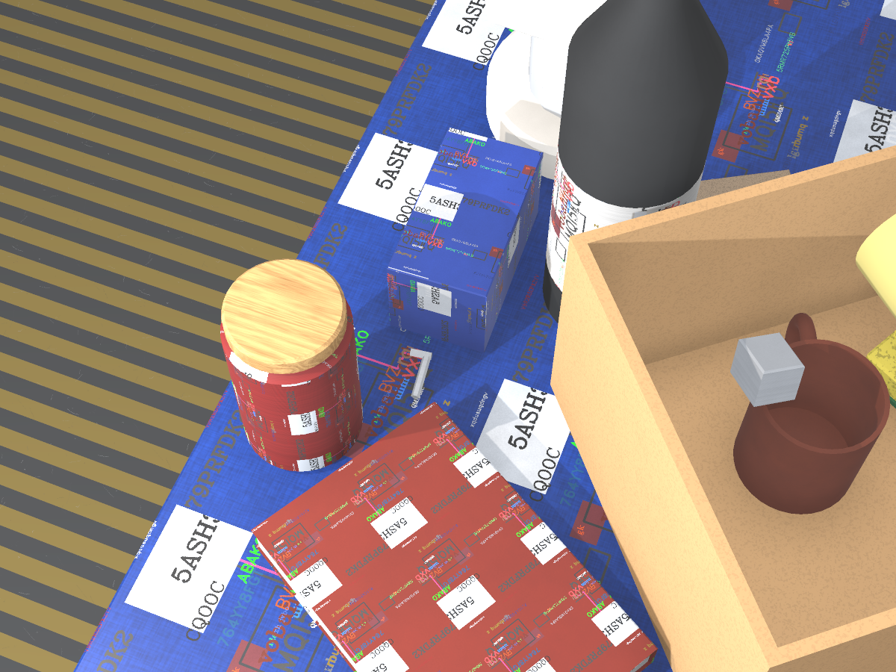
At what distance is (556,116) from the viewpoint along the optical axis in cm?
100.8

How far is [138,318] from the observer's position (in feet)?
5.65

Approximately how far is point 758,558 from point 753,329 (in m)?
0.16

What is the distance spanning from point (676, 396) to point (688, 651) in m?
0.19

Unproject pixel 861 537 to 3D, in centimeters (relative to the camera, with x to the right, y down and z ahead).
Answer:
(25.6, 12.5, 87.7)

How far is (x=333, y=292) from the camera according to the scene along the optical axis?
808 millimetres

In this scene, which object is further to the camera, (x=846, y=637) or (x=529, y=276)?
(x=529, y=276)

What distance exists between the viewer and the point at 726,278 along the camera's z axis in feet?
2.88

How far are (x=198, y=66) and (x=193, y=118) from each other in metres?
0.09

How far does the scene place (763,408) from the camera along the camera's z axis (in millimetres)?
828

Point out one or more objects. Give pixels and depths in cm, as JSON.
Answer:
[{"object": "hex key", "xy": [421, 370], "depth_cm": 93.6}, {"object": "box", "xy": [464, 239], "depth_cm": 91.1}]

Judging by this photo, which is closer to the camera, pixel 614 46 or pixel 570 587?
pixel 614 46

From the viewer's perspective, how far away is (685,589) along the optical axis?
0.76 m

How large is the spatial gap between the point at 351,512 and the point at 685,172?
284mm

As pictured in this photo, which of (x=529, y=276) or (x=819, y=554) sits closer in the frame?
(x=819, y=554)

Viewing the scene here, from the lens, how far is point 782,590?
859mm

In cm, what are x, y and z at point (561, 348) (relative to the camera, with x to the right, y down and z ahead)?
(7.1, 0.8, 87.9)

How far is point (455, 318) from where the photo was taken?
3.026ft
